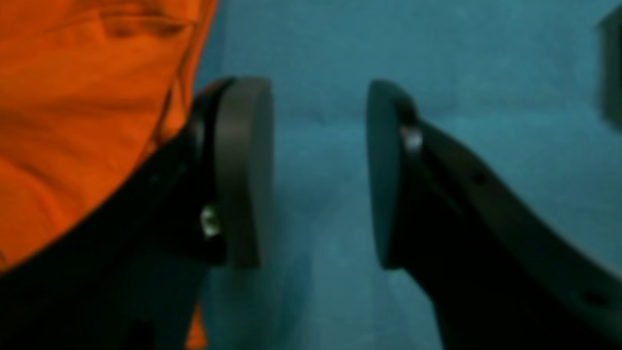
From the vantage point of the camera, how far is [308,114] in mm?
184

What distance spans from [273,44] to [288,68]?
1.3 centimetres

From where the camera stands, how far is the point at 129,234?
0.066m

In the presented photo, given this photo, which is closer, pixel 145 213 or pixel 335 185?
pixel 145 213

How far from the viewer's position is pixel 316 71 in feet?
0.600

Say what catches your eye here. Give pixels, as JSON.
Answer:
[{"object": "t-shirt", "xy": [5, 87]}]

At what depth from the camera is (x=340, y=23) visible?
7.10 inches

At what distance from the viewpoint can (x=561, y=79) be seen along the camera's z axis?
0.541ft

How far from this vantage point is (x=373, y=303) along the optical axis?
7.12 inches

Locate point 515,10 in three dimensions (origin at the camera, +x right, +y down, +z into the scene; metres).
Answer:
(0.082, -0.065, 0.167)

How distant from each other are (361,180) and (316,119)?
0.031 m

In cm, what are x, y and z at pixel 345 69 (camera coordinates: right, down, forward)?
(1.5, -4.5, 18.0)

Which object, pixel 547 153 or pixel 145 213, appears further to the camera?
pixel 547 153

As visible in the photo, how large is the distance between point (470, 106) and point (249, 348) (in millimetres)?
135

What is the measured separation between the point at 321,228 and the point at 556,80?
0.110 m

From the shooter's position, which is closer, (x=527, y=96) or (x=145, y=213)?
(x=145, y=213)

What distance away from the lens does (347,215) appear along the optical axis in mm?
182

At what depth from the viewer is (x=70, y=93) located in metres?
0.163
